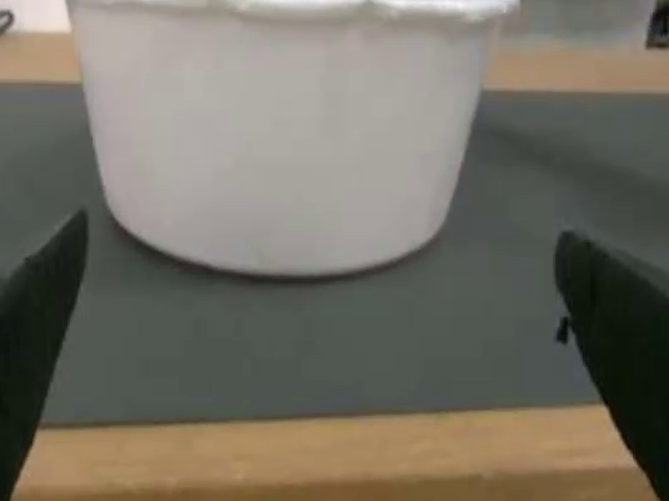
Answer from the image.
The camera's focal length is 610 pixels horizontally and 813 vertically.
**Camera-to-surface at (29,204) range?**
~32.1 cm

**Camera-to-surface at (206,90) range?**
~23.6 cm

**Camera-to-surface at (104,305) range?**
~25.2 cm

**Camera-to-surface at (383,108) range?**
~25.5 cm

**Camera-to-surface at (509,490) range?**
~21.0 cm

